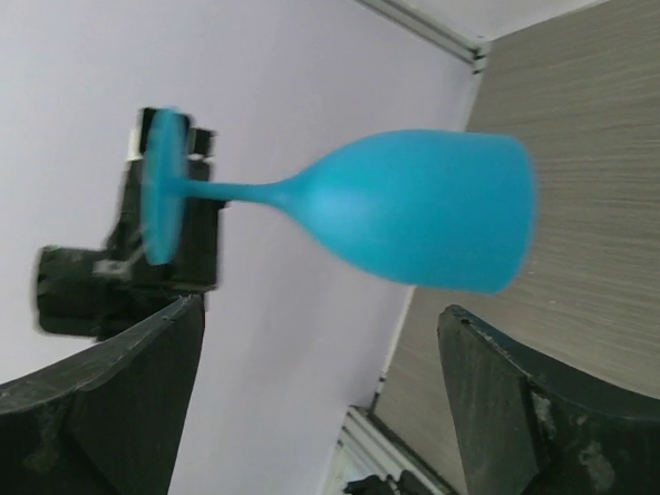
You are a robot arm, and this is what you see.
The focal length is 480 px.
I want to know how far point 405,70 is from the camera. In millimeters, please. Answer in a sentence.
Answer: In this image, the depth of point 405,70 is roughly 900 mm.
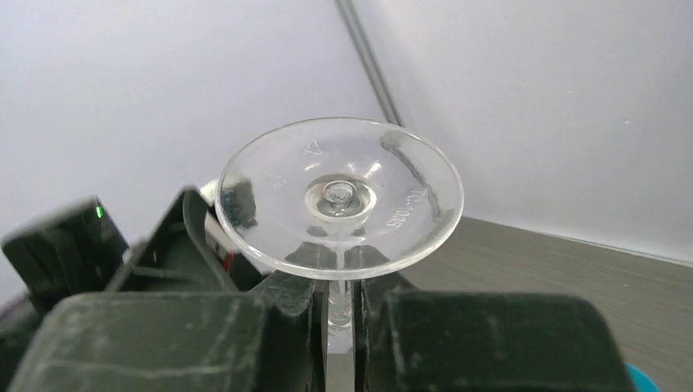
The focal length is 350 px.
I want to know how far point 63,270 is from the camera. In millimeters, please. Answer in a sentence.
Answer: In this image, the depth of point 63,270 is roughly 262 mm.
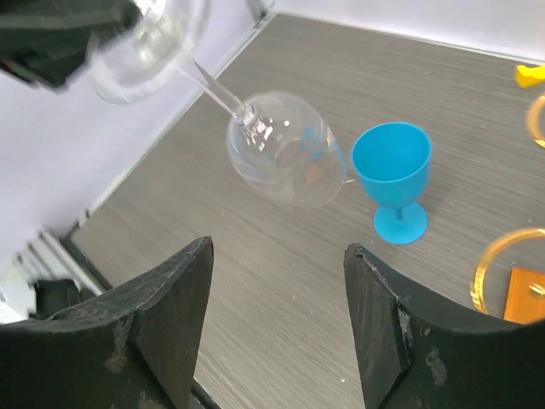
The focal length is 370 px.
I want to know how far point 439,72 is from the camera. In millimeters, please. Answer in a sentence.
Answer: In this image, the depth of point 439,72 is roughly 636 mm.
